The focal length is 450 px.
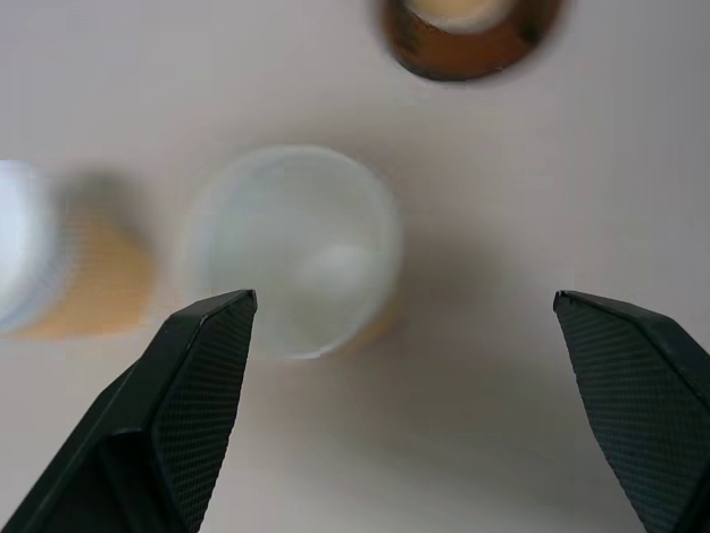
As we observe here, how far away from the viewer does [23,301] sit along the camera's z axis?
17.8cm

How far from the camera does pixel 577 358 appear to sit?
95 mm

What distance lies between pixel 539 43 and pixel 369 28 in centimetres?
9.2

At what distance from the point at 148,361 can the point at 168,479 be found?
0.67 inches

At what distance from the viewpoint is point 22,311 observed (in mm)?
179

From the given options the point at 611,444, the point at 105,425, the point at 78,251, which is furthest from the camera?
the point at 78,251

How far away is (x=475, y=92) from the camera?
23.3 cm

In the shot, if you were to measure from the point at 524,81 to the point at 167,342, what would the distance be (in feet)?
0.732

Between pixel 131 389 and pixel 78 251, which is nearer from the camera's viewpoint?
pixel 131 389

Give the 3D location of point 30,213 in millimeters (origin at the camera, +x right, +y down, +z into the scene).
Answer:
(-133, -22, 181)

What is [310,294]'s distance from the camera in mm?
219

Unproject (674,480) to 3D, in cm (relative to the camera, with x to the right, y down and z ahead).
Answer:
(4.7, 3.2, 6.5)

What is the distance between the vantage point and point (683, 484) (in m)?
0.063

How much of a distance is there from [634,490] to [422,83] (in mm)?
215

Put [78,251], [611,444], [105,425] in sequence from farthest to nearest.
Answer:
[78,251], [611,444], [105,425]

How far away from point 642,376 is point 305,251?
17.2 cm

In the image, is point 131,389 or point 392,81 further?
point 392,81

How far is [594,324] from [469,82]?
7.17 inches

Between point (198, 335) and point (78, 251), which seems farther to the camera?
point (78, 251)

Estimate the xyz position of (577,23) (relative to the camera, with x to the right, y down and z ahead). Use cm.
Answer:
(11.4, -12.5, 22.7)

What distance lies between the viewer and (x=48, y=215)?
18.5 cm

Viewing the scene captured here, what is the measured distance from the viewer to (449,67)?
225 mm

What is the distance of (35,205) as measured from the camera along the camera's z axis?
0.184m
